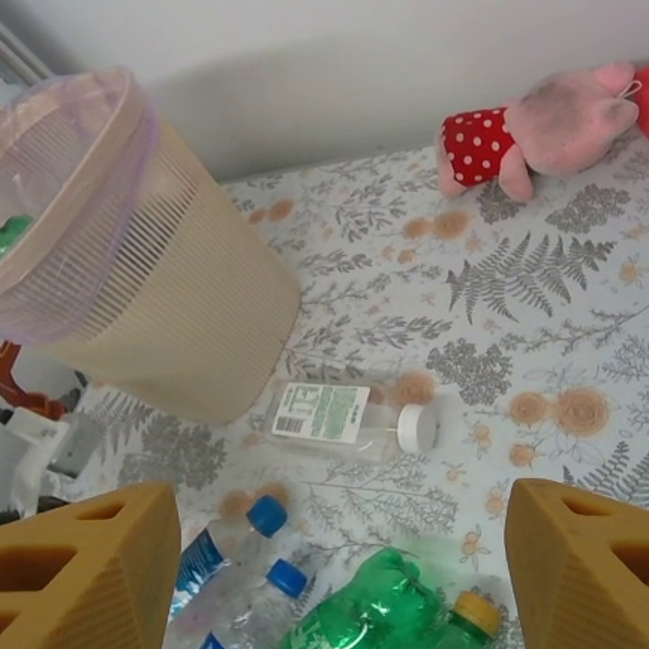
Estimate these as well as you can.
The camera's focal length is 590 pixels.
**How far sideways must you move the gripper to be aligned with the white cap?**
Roughly 6 cm to the right for the white cap.

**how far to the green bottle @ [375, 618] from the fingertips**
Distance is 36 cm.

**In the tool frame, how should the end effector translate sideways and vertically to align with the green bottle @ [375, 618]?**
The in-plane displacement from the gripper axis to the green bottle @ [375, 618] amounts to 2 cm to the right and 30 cm down.

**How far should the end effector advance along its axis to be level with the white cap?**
Approximately 32 cm.

